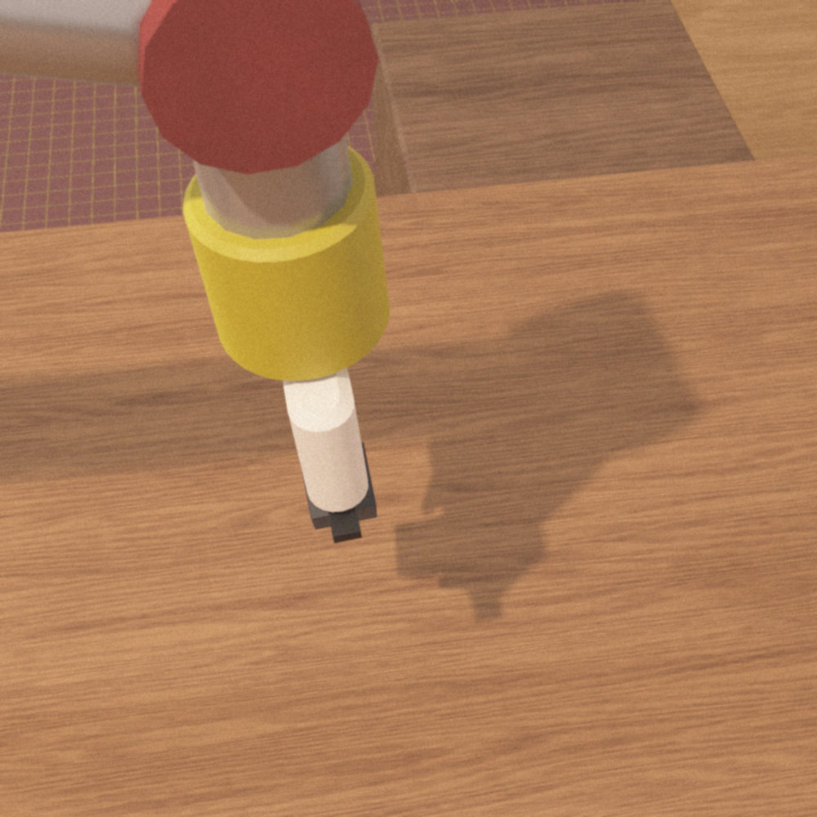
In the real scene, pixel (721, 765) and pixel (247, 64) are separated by 0.425m, point to point.
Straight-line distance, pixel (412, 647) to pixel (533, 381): 0.202m.
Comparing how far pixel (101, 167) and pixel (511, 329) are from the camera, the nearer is pixel (511, 329).
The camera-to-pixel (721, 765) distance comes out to 0.603m.
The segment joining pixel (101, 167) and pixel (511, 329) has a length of 1.306m.
